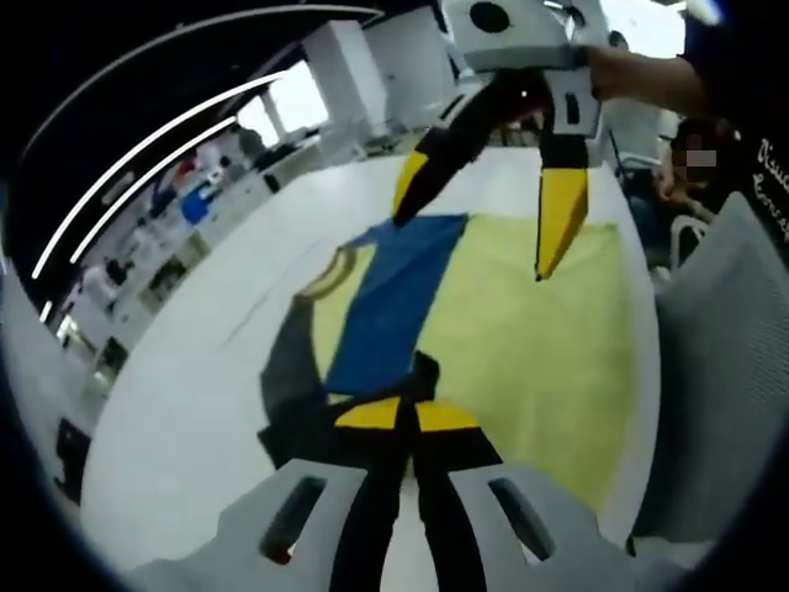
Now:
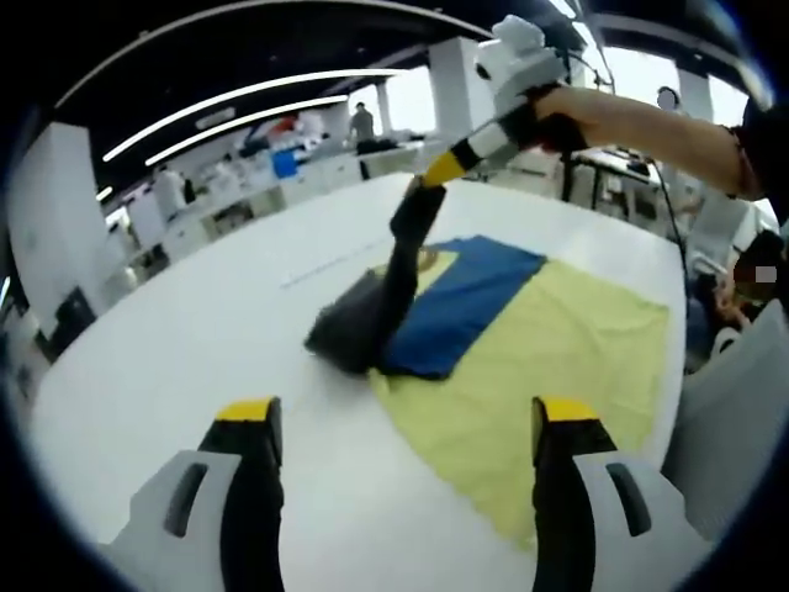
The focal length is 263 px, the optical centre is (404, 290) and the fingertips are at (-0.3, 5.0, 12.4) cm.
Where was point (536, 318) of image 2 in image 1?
[477, 285]
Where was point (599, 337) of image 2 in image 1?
[550, 280]
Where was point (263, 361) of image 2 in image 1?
[233, 427]
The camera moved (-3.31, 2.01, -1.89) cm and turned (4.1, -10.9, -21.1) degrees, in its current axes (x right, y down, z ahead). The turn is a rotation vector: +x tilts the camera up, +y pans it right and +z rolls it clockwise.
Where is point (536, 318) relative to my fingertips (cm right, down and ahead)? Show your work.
In image 1: (477, 285)
Lens distortion: too large to triangulate
Depth by eye ≈ 29.3 cm
Right of the camera ≈ 16.4 cm
Down from the camera ≈ 3.5 cm
From the fingertips = (right, down, depth) - fingertips = (16.4, 3.5, 29.3) - (-0.3, 5.0, 12.4) = (16.7, -1.5, 16.9) cm
Between the fingers? no
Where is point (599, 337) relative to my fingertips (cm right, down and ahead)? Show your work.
In image 1: (550, 280)
Lens distortion: too large to triangulate
Depth by eye ≈ 24.7 cm
Right of the camera ≈ 23.5 cm
Down from the camera ≈ 5.7 cm
From the fingertips = (right, down, depth) - fingertips = (23.5, 5.7, 24.7) - (-0.3, 5.0, 12.4) = (23.8, 0.7, 12.3) cm
Between the fingers? no
